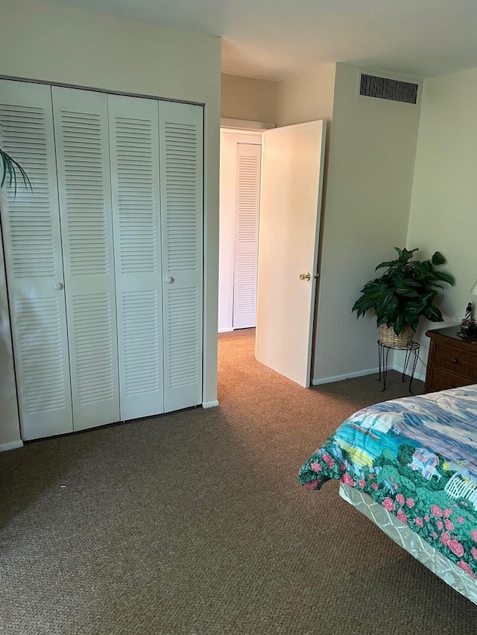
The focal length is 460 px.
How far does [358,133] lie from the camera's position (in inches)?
140

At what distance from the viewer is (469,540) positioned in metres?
1.52

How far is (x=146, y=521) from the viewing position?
2.22 m

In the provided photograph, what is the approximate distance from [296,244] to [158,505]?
2.26m

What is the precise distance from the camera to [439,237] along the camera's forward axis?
148 inches

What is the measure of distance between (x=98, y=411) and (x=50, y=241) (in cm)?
114

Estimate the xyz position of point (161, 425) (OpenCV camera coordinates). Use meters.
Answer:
(-0.53, 0.74, 3.15)

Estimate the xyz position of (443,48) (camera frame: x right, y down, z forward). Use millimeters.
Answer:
(1307, -1716, 2942)

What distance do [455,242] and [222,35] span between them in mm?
2284

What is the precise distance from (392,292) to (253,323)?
2.39 metres

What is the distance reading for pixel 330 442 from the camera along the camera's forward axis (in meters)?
2.03

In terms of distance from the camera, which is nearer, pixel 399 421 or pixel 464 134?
pixel 399 421

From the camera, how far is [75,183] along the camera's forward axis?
2676 mm

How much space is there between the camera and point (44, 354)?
9.16 ft

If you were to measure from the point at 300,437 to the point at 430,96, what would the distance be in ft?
9.38

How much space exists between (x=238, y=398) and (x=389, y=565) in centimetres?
180

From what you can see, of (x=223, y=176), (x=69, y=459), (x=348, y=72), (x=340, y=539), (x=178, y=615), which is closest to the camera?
(x=178, y=615)

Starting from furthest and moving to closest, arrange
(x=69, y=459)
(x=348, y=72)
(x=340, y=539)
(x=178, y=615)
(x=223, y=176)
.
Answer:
(x=223, y=176) > (x=348, y=72) > (x=69, y=459) > (x=340, y=539) > (x=178, y=615)

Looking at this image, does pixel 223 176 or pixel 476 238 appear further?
pixel 223 176

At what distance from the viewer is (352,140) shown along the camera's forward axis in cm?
354

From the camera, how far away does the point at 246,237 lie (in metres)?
5.36

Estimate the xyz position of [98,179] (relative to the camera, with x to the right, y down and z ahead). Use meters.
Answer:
(-0.83, -0.82, 2.73)

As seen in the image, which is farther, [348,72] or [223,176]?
[223,176]
